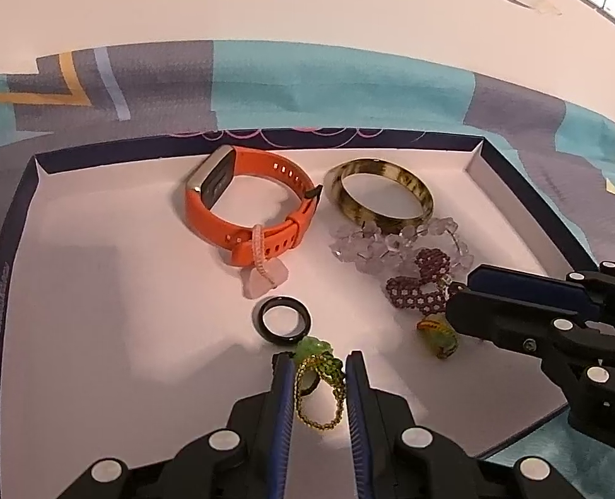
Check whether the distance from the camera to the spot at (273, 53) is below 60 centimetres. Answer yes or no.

yes

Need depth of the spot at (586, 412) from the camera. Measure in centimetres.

8.0 centimetres

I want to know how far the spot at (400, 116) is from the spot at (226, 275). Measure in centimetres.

24.6 centimetres

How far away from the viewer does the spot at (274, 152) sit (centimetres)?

21.6 centimetres

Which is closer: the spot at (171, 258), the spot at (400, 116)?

the spot at (171, 258)

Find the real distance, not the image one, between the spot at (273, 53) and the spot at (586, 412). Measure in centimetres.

30.2 centimetres

